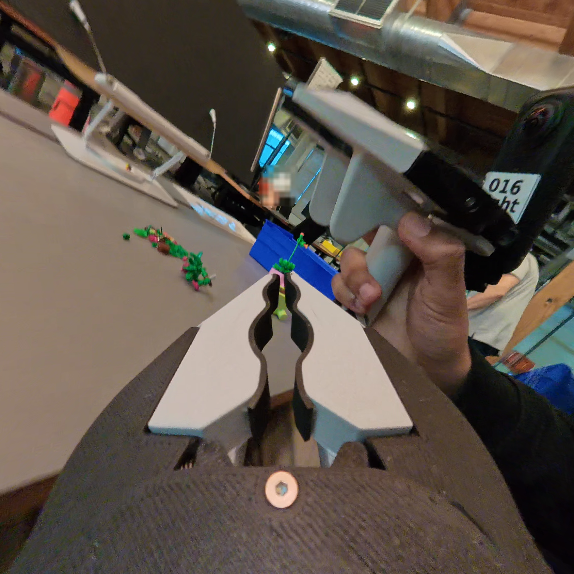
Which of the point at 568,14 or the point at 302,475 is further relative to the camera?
the point at 568,14

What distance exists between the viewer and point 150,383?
0.073 m

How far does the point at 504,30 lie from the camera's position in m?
2.773

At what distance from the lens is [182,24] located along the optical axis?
0.526m

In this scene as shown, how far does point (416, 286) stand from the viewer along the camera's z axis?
19.1cm

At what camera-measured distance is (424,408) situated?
0.067 metres

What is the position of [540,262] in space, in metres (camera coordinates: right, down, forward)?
(4.057, -0.367, 4.425)

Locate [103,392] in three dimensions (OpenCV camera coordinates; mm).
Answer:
(-116, 68, 170)

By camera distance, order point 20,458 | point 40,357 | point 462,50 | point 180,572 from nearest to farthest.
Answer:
1. point 180,572
2. point 20,458
3. point 40,357
4. point 462,50

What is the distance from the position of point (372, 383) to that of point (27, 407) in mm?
174

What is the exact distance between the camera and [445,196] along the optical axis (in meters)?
0.143

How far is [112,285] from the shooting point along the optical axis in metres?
0.267

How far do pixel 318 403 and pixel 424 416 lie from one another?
0.026 meters

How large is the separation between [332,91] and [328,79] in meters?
2.827

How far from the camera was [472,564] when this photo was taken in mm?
39

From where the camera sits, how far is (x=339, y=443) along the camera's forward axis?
0.067 meters

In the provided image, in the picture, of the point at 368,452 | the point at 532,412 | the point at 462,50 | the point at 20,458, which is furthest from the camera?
the point at 462,50

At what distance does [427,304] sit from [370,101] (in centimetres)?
610.0

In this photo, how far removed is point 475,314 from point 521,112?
2018mm

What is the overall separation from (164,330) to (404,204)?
0.228 metres

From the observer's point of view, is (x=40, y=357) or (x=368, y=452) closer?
(x=368, y=452)

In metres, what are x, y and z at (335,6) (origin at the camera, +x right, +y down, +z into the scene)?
(0.490, -2.825, 2.962)

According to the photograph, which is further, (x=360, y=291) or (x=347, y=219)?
(x=360, y=291)
